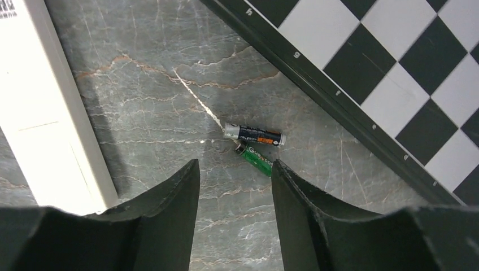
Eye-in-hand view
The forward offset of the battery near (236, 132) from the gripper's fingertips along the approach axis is 2.0 cm.
